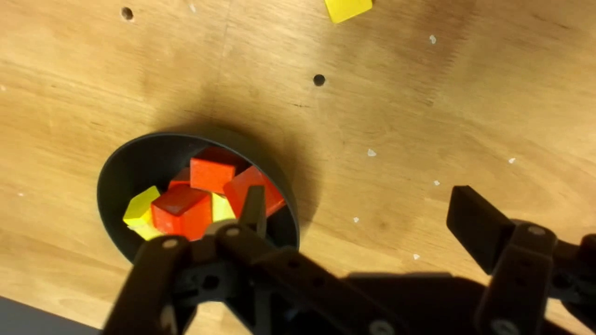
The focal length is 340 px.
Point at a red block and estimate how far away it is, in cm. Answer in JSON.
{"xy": [180, 208], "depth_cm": 27.0}
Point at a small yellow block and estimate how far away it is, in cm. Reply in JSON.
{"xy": [137, 215], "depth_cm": 29.2}
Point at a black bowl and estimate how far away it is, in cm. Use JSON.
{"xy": [147, 161], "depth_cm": 30.2}
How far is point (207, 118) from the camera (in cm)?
30.1
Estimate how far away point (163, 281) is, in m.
0.089
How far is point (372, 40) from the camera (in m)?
0.248
